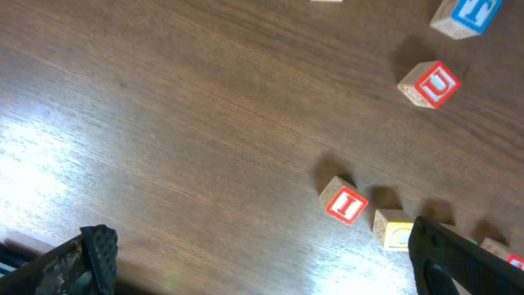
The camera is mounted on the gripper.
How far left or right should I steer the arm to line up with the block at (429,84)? Probably 5.9 in to the right.
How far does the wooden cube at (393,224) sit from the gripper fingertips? Looks like 8.7 in.
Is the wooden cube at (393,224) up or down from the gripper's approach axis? It's down.
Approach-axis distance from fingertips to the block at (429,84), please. 6.5 in forward.
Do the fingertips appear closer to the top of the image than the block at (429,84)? No.
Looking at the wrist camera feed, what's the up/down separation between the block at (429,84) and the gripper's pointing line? Jog 0.4 in up.
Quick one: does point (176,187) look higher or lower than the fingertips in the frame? In the frame, point (176,187) appears higher than the fingertips.
